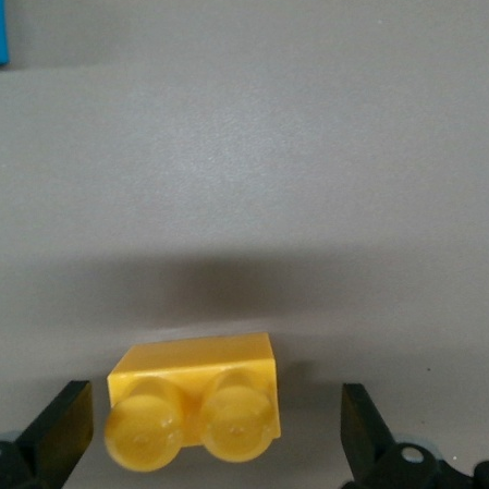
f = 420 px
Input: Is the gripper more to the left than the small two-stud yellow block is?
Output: no
